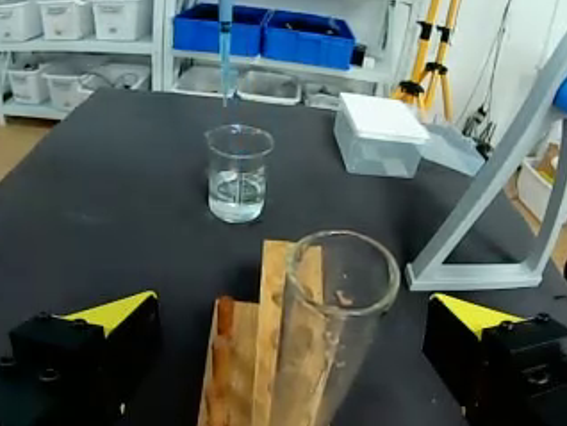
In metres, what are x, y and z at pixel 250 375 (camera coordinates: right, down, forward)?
(-0.021, 0.104, 0.224)

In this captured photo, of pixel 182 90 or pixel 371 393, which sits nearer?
pixel 371 393

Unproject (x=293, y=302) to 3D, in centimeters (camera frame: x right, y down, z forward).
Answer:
(0.2, 1.7, 6.9)

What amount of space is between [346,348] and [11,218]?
40.1 cm

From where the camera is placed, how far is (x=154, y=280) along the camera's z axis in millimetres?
312

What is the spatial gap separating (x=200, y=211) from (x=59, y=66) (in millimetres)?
2076

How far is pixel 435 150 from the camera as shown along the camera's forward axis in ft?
1.605

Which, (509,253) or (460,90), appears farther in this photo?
(460,90)

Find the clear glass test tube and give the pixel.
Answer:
(316, 359)

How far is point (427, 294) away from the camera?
0.337 m

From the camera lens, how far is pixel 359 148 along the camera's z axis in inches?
18.41

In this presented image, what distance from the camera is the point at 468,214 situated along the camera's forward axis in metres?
0.285

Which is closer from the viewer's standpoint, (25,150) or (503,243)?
(503,243)

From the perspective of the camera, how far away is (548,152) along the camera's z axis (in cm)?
182.6

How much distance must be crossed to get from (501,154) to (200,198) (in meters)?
0.305

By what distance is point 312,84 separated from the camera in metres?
2.150

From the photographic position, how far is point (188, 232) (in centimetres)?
36.6

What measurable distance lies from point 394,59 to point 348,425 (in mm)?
2055
